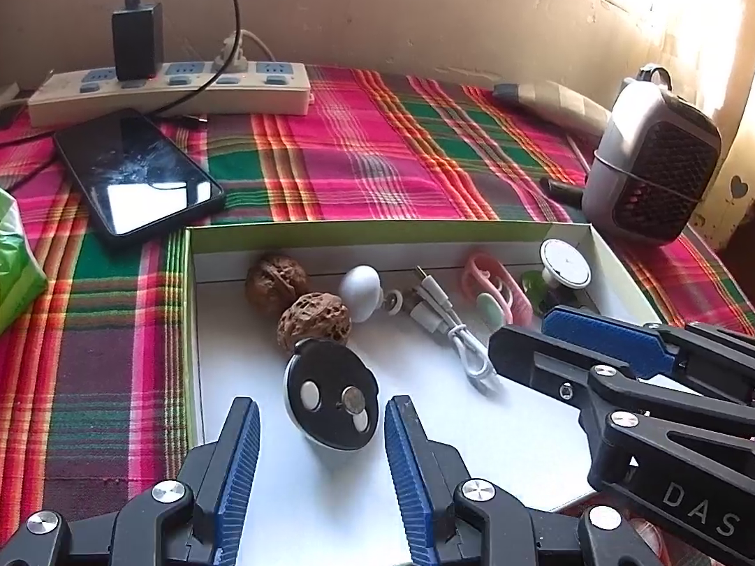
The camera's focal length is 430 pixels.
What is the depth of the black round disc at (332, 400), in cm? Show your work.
True size ≈ 3.9 cm
Opposite edges: (332, 340), (332, 448)
Size in the image = 448 - 340 = 108 px
Depth = focal length × true size / size in the image = 430 × 3.9 / 108 = 15.5 cm
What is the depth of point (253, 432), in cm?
10.9
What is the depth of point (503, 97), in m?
0.440
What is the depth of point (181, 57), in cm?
42.3
